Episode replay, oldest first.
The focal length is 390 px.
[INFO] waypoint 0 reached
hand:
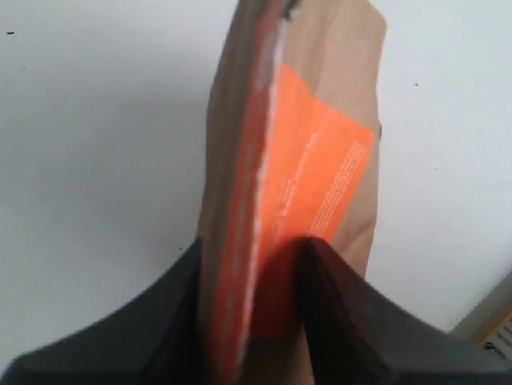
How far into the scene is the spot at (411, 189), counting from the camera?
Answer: About 0.209 m.
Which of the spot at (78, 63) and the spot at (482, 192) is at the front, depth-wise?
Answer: The spot at (482, 192).
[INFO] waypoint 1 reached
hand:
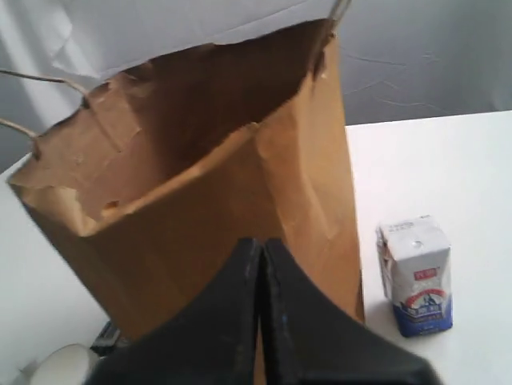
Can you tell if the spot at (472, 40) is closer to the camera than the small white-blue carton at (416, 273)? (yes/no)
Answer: No.
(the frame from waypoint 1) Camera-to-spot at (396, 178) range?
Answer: About 0.553 m.
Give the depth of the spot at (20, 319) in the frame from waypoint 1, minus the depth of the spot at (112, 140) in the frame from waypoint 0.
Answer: 0.283 m.
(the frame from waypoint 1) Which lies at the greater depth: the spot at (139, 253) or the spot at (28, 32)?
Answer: The spot at (28, 32).
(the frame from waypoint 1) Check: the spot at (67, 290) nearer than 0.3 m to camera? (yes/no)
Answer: No.
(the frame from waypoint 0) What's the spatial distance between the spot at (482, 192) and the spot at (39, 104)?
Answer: About 0.259 m.
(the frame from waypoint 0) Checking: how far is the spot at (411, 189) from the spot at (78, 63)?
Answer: About 0.209 m.
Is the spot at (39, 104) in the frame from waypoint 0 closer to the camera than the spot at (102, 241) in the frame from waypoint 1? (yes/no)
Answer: No.
